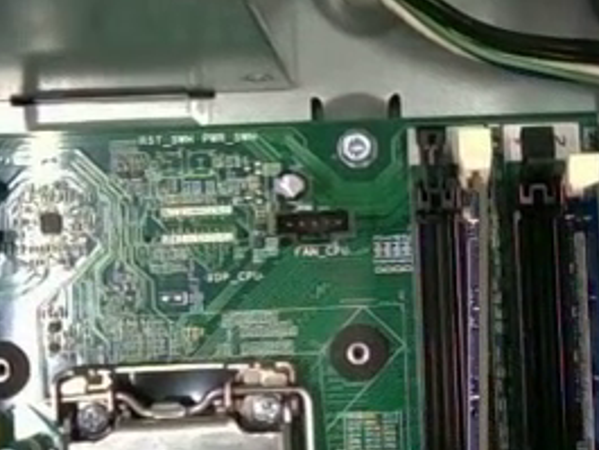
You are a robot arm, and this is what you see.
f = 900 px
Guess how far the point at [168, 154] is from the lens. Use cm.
19.6
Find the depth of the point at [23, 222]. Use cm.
19.8
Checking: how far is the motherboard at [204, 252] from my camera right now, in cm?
19.4
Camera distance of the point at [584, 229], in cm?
16.4
